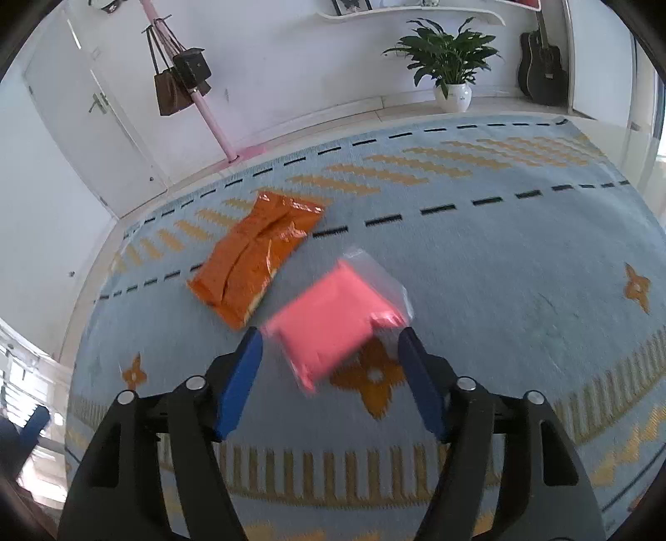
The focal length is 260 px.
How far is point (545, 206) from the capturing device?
0.138 metres

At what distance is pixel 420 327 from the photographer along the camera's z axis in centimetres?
12.4

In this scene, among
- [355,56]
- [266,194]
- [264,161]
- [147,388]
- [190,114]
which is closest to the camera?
[147,388]

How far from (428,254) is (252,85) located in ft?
4.749

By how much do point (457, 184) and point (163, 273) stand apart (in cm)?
28.2

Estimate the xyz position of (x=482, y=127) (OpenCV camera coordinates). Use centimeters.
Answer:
(16.7, -16.0, 21.7)

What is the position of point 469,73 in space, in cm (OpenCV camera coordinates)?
(64.7, -92.9, 80.8)

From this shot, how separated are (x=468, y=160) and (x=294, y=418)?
233mm

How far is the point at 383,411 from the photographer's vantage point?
105 millimetres

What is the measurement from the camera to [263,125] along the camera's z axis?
128.2 centimetres

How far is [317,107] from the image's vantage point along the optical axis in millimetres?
1223

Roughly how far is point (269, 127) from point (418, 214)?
1447 mm

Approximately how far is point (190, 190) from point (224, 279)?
23.4 centimetres

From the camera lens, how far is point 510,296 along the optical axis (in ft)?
0.380

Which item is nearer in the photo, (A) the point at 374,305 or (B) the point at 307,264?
(A) the point at 374,305

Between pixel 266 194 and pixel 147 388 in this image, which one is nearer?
pixel 147 388

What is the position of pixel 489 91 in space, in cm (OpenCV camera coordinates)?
(93.2, -106.1, 102.4)

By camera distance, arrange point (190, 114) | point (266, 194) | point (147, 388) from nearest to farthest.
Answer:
point (147, 388), point (266, 194), point (190, 114)

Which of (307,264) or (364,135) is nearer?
(307,264)

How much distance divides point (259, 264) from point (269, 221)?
0.129 ft

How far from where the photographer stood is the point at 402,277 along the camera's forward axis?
0.144m

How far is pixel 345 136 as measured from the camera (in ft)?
0.883

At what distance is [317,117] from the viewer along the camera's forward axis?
4.163ft
